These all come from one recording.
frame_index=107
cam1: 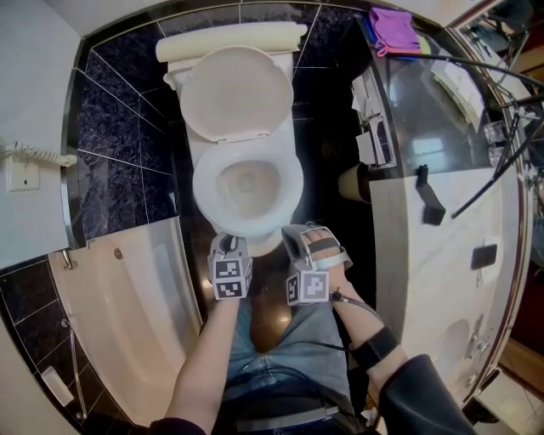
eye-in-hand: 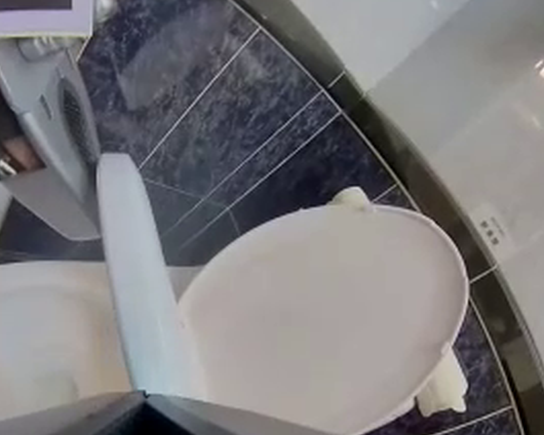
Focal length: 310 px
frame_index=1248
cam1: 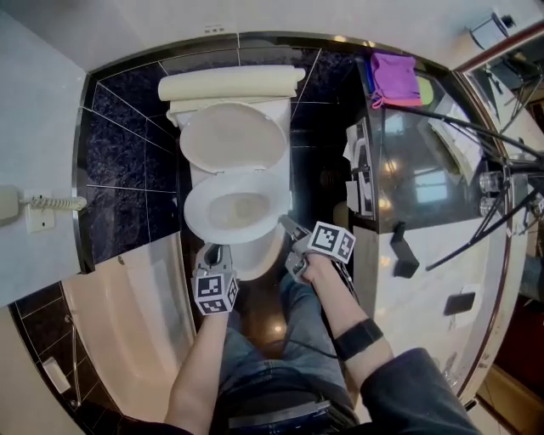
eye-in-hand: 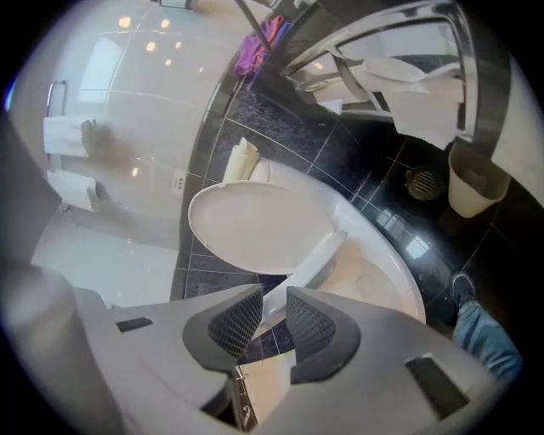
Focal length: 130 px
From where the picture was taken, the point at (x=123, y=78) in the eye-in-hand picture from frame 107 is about 18.3 inches away.
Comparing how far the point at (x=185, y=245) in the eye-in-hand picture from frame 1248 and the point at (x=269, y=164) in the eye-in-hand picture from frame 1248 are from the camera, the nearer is the point at (x=269, y=164) in the eye-in-hand picture from frame 1248.
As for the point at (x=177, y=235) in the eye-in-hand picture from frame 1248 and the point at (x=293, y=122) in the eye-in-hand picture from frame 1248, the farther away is the point at (x=177, y=235) in the eye-in-hand picture from frame 1248.
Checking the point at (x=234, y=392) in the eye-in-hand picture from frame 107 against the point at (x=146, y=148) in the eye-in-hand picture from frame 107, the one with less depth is the point at (x=234, y=392) in the eye-in-hand picture from frame 107.
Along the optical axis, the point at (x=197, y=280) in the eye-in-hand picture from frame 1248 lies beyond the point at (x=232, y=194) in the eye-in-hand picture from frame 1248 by 9.5 inches.
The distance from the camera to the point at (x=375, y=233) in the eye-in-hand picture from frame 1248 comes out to 12.5 inches.
